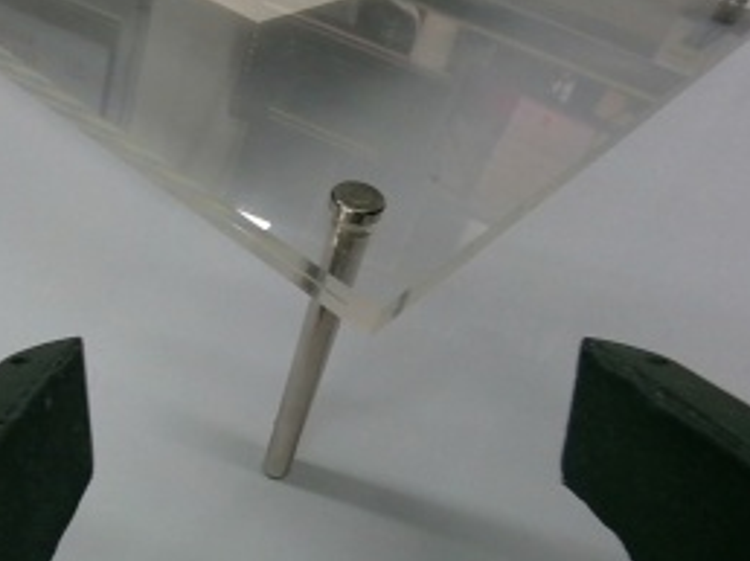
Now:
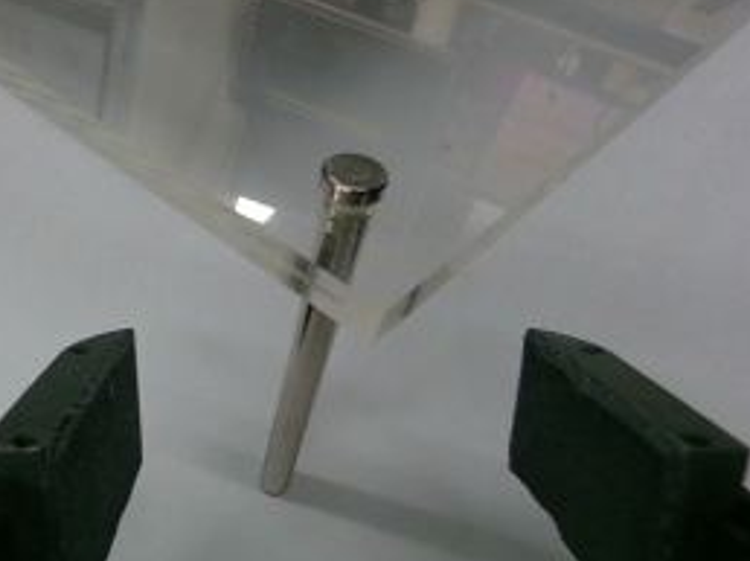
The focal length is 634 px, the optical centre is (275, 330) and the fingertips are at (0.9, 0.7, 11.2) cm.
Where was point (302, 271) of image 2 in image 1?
[312, 275]
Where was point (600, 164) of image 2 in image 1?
[577, 191]
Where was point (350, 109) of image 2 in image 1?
[348, 127]
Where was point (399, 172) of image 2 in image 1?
[396, 193]
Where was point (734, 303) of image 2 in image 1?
[690, 321]
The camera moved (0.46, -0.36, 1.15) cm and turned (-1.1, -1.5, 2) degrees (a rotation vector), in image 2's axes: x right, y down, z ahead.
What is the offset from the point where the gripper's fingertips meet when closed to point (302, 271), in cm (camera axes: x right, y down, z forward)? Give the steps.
In image 1: (312, 275)
Lens distortion: small
With the camera's turn undone = (312, 275) rotated by (1.1, 1.5, -2) degrees = (327, 261)
Shift in x = 327 - 302 = 25 px
Pixels from centre = 327 - 275 = 52 px
Depth = (focal length * move right - pixels from centre * move ahead) / shift = (634 * 0.46 - 52 * 1.15) / 25 = (291.64 - 59.8) / 25 = 231.84 / 25 = 9.3 cm
Right of the camera = (x - centre x) * depth / focal length = (302 - 275) * 9.3 / 634 = 0.4 cm
Down from the camera = (y - centre y) * depth / focal length = (271 - 330) * 9.3 / 634 = -0.9 cm
Offset = (right, down, depth) - fingertips = (0.4, -0.9, 9.3) - (0.9, 0.7, 11.2) = (-0.5, -1.6, -1.9) cm
Between the fingers? no
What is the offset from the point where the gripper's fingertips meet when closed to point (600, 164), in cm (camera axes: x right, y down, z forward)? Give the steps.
In image 1: (577, 191)
Lens distortion: small
With the camera's turn undone = (577, 191) rotated by (1.1, 1.5, -2) degrees = (594, 165)
Shift in x = 594 - 600 = -6 px, too small to triangulate
Estimated depth ~ 16.5 cm
Right of the camera = (x - centre x) * depth / focal length = (600 - 275) * 16.5 / 634 = 8.5 cm
Down from the camera = (y - centre y) * depth / focal length = (164 - 330) * 16.5 / 634 = -4.3 cm
Offset = (right, down, depth) - fingertips = (8.5, -4.3, 16.5) - (0.9, 0.7, 11.2) = (7.6, -5.0, 5.3) cm
Between the fingers? no
